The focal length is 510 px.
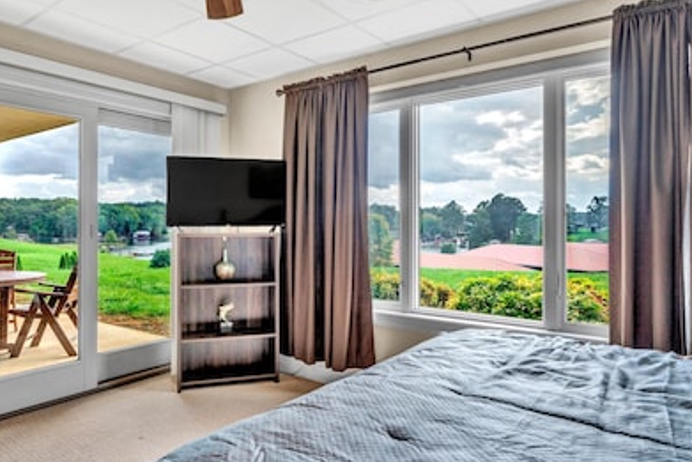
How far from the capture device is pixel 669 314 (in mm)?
2621

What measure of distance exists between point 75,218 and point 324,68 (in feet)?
7.32

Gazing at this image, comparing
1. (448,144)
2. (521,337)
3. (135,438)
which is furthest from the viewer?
(448,144)

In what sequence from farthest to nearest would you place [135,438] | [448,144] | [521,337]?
[448,144]
[135,438]
[521,337]

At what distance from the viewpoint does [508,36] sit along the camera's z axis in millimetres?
3243

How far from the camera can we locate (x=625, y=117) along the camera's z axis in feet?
9.02

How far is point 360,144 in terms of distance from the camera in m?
3.71

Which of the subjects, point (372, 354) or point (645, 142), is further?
point (372, 354)

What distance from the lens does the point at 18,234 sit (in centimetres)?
329

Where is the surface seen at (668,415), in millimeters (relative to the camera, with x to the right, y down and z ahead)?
(907, 521, 1527)

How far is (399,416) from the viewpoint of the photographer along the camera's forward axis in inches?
57.1

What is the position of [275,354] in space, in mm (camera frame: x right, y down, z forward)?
(-577, 984, 4029)

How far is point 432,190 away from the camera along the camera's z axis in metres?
3.75

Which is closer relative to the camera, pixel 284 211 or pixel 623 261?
pixel 623 261

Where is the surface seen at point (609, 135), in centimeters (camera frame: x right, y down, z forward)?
(143, -53, 287)

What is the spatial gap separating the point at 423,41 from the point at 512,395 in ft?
8.71

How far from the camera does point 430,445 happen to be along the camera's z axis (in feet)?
4.22

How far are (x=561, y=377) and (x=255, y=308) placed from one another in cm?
280

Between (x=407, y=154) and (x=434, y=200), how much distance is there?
1.29 ft

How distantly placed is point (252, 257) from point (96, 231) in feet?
4.04

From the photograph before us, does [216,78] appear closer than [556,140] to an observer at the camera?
No

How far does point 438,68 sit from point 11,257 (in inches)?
126

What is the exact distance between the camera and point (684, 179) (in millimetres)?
2604
